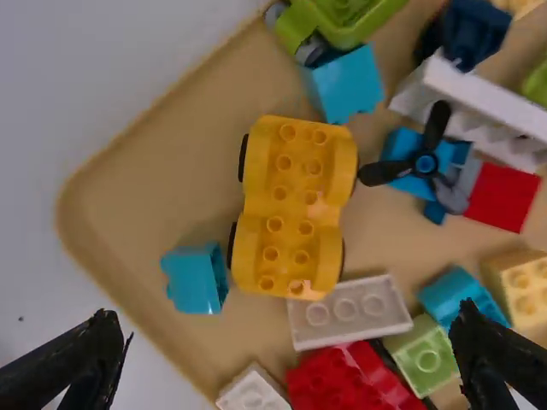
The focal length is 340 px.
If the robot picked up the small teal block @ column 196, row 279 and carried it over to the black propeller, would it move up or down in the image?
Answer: up
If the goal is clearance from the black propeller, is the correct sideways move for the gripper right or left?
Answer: left
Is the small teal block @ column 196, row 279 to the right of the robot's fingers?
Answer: No
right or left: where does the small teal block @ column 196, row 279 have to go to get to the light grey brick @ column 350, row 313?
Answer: right
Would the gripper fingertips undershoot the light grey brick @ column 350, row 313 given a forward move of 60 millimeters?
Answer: Yes
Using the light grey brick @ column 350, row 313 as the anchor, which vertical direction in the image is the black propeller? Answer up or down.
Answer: up
